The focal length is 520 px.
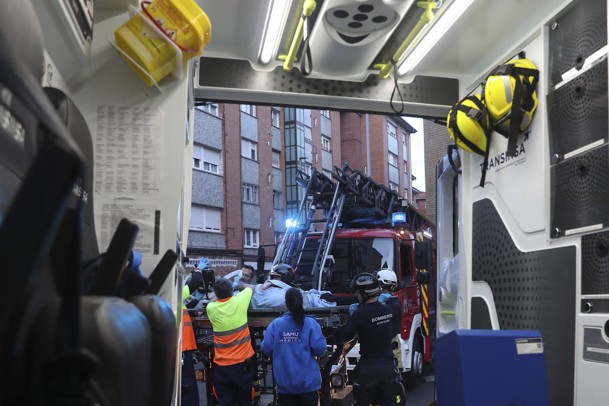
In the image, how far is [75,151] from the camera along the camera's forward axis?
55 cm

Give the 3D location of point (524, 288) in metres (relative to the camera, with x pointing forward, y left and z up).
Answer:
(3.38, -1.44, -0.56)

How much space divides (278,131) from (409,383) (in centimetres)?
2517

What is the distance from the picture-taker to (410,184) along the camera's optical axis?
49.1 m

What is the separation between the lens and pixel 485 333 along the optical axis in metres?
2.70

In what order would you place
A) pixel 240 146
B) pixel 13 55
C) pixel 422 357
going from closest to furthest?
1. pixel 13 55
2. pixel 422 357
3. pixel 240 146

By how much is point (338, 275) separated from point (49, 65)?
28.0 feet

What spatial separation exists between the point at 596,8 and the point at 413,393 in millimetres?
7572

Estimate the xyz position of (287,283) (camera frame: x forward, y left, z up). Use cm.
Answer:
(931, 31, -146)

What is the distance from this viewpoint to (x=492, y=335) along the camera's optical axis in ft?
8.81

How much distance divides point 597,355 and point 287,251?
8339mm

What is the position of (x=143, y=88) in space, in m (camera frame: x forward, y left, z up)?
(2.46, 0.77, 0.54)

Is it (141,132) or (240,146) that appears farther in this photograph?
(240,146)

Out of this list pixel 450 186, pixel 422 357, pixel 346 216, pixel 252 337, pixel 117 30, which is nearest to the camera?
pixel 117 30

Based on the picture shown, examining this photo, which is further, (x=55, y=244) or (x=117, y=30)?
(x=117, y=30)

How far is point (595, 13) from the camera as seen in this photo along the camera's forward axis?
2.82 metres

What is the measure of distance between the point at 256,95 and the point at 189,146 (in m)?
0.96

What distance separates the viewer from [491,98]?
360 cm

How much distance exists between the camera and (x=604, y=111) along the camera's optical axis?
8.77 feet

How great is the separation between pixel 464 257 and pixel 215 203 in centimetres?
2311

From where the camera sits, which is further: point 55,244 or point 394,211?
point 394,211

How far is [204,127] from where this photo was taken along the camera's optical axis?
26.3m

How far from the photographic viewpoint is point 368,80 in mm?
4297
